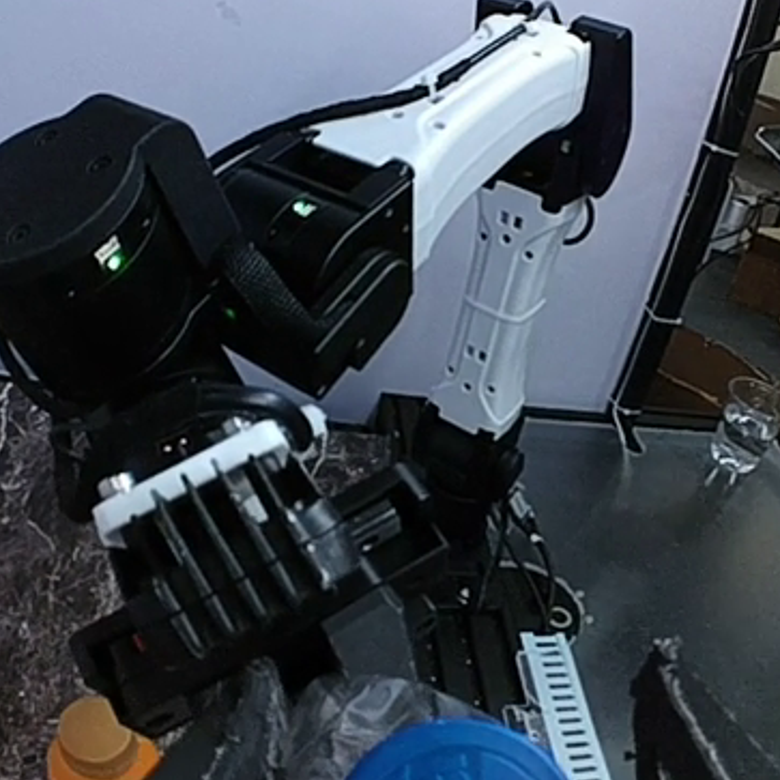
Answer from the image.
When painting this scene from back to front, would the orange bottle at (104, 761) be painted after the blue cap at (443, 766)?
no
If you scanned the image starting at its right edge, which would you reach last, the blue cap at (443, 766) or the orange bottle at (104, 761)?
the orange bottle
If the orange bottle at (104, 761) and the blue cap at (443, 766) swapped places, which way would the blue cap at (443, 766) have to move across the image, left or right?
left
